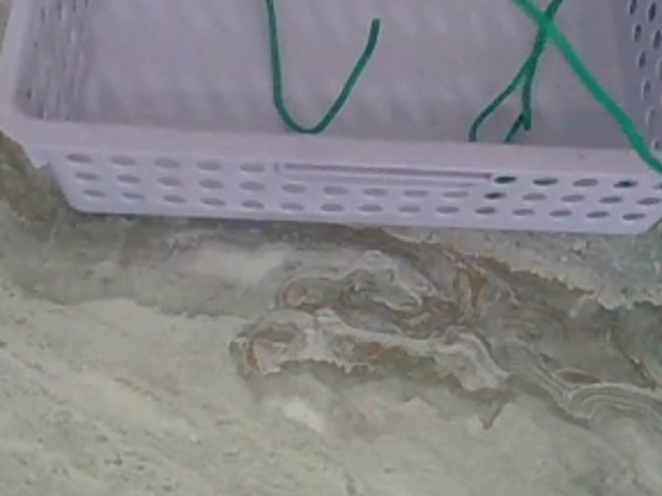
What's the camera's distance to the point at <24, 65>? Round it.
30 cm
I'd like the distance from the camera to the point at <189, 166>. Round it.
31 cm
If you measured straight from the point at <189, 166> to the point at <24, 65> with a ruler, what would you get? Round it.
6 cm
Work out how far the point at <529, 336> is from the camera's viewpoint. Round it.
35 cm
Is it more than 15 cm from the camera to the point at <649, 471>?
Yes
What's the 3D distance the point at <649, 471> to the point at <458, 396>? Round it.
8 cm
